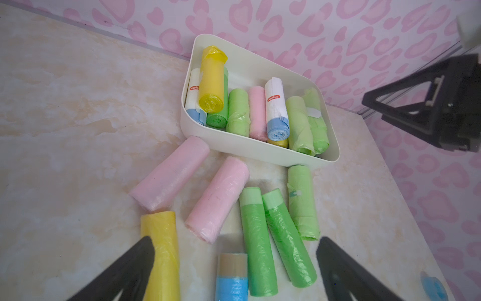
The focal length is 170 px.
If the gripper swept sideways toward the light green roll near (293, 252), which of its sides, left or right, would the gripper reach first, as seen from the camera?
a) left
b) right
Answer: a) left
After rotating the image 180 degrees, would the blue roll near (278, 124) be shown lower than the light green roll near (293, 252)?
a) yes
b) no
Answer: a) yes
